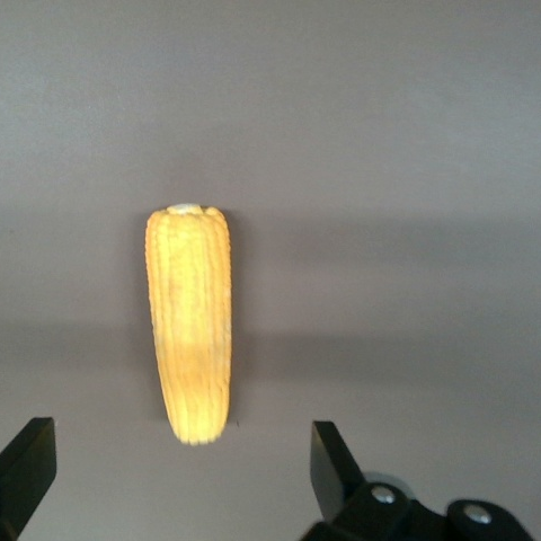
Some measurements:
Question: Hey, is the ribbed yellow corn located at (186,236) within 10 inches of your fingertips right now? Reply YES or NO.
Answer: YES

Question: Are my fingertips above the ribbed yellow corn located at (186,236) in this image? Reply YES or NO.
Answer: NO

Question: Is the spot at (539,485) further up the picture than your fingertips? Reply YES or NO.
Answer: NO

